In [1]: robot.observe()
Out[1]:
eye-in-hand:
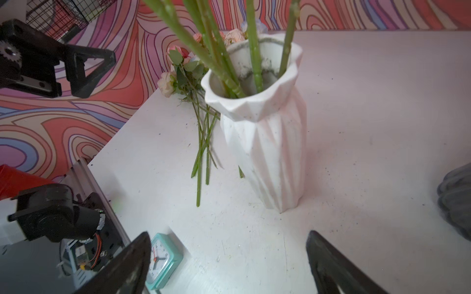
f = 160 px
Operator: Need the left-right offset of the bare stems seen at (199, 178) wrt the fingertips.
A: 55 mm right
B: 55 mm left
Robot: B
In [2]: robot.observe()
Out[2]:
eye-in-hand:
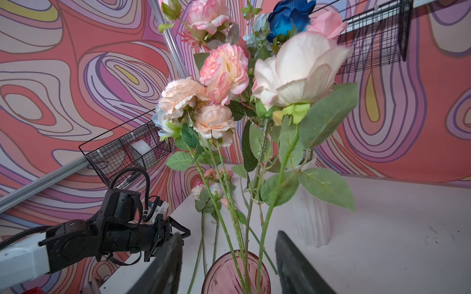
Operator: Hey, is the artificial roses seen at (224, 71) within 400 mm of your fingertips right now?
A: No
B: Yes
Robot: B
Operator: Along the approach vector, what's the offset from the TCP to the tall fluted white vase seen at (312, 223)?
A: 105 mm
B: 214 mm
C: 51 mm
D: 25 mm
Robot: B
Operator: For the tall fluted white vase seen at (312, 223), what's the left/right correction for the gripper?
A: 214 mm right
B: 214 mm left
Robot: A
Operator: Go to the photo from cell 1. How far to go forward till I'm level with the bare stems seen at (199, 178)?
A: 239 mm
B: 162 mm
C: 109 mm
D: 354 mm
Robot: A
